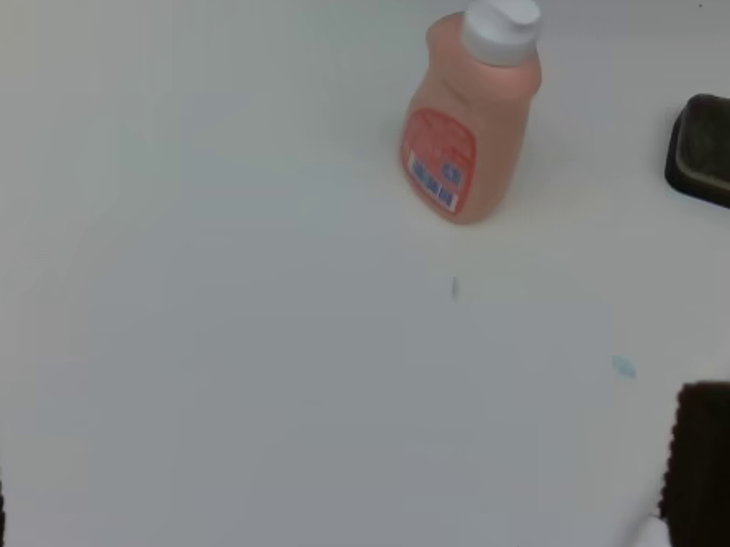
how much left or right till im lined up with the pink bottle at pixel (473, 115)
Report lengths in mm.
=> 59 mm right
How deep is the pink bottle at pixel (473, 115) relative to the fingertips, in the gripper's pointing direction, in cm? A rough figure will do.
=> 24 cm
